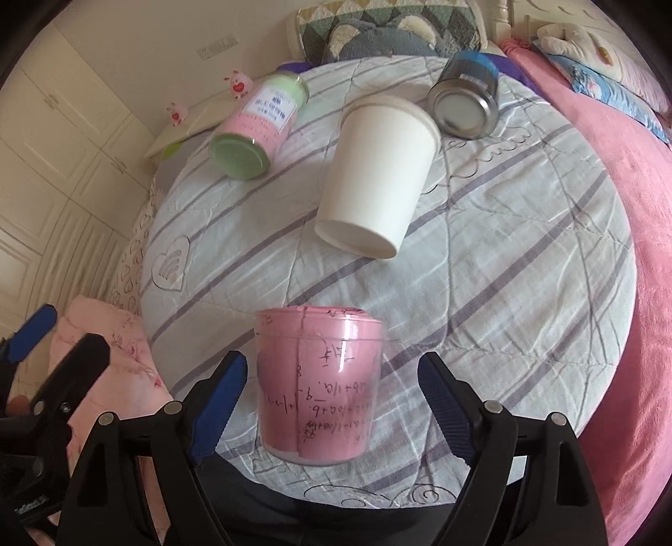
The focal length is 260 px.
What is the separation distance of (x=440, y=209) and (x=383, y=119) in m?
0.075

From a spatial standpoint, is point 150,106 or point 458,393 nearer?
point 458,393

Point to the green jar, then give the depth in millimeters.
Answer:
(248,135), 189 millimeters

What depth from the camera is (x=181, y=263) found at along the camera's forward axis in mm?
225

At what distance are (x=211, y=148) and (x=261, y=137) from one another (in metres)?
0.053

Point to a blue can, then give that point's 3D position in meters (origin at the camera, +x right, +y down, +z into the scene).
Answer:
[466,97], at (0.108, -0.153, 0.144)

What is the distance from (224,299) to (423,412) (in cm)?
16.2

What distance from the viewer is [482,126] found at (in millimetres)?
160

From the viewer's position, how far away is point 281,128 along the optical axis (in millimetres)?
217

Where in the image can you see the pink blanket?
(657, 259)

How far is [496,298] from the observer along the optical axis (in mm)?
133

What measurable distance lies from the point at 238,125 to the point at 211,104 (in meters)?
1.349

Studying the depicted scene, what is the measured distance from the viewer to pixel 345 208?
131mm

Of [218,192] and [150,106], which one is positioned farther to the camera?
[150,106]

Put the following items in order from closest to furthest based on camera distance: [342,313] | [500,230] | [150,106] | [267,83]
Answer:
1. [342,313]
2. [500,230]
3. [267,83]
4. [150,106]

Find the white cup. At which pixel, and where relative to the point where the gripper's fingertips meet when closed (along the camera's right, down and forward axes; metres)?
(374, 177), offset (0.022, -0.097, 0.002)

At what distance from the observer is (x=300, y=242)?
0.192m

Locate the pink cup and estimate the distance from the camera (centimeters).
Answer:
[319,387], 9.5 centimeters

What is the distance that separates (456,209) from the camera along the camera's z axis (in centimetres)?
16.3

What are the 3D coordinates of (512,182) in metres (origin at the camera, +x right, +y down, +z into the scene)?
(0.143, -0.083, 0.155)

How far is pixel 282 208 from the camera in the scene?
0.689 ft

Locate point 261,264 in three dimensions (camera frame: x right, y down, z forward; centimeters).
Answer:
(-5.3, -1.8, 19.4)
